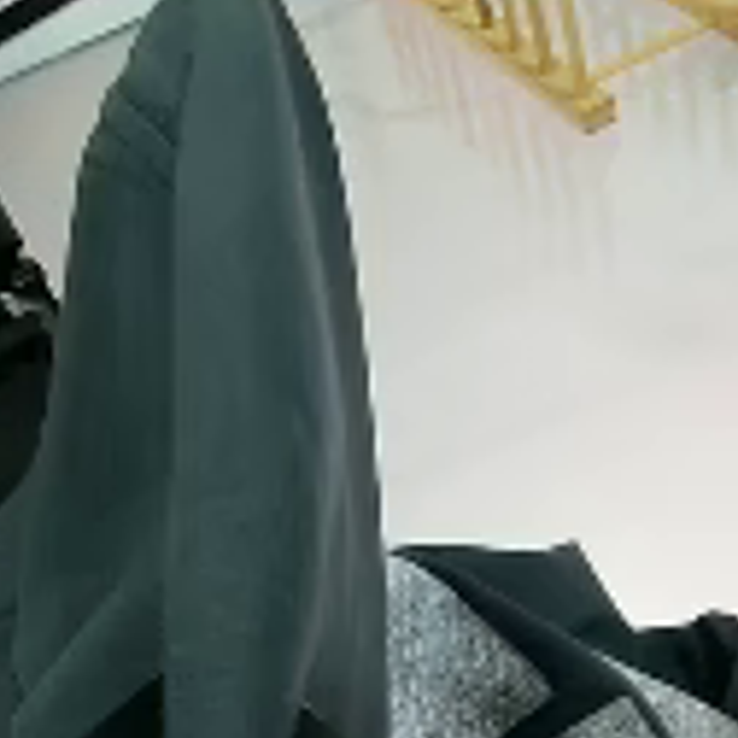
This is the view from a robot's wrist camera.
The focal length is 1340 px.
Q: which one closer to camera, point 395,231 or point 459,389? Tell me briefly.
A: Point 459,389, I think.
Q: Point 658,248 to point 389,313, how far? Tell me briefly.
A: My estimate is 135 mm.
Q: Looking at this photo, what's the depth of point 389,313? Tell me briefly.
A: The depth is 713 mm.
Q: Need depth of point 658,248 from the camera. Tell me briefly.
A: 694 mm.
Q: Tell me the distance between the camera and point 412,108. Tell me briefly.
A: 886 mm from the camera.
